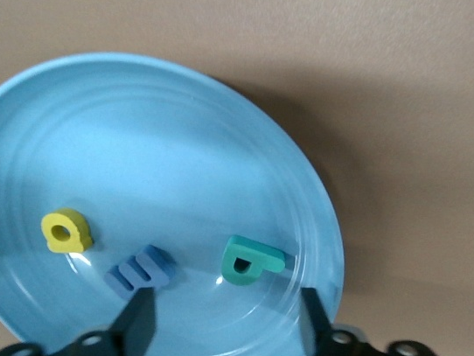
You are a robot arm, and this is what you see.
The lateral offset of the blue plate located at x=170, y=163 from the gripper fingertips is 2.8 cm left.
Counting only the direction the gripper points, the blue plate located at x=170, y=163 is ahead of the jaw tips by 1.1 cm.
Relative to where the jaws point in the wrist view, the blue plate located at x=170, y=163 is 6.7 cm up.
